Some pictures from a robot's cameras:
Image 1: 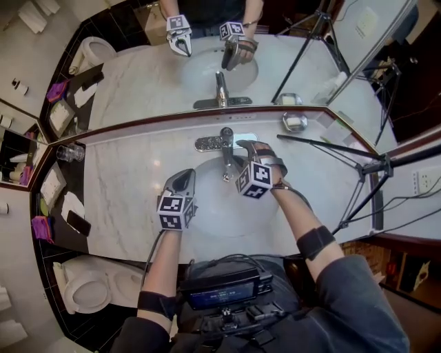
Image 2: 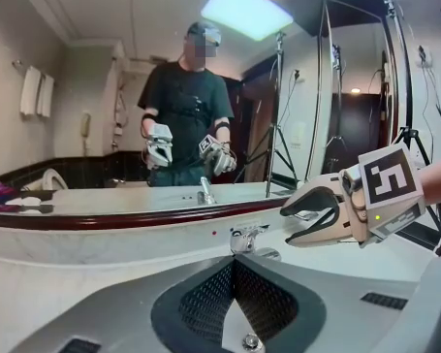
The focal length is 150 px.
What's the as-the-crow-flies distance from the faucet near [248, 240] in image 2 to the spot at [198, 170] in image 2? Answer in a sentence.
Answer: The straight-line distance between the faucet near [248, 240] in image 2 and the spot at [198, 170] in image 2 is 688 mm.
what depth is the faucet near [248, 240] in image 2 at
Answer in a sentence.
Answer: The faucet near [248, 240] in image 2 is at a depth of 271 mm.
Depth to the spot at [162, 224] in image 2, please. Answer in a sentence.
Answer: The spot at [162, 224] in image 2 is at a depth of 302 mm.
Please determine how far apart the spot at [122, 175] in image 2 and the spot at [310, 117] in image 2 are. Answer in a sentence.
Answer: The straight-line distance between the spot at [122, 175] in image 2 and the spot at [310, 117] in image 2 is 2234 mm.
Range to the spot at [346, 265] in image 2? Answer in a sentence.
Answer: The spot at [346, 265] in image 2 is at a depth of 295 mm.
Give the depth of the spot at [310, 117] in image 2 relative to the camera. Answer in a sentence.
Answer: The camera is separated from the spot at [310, 117] in image 2 by 840 mm.
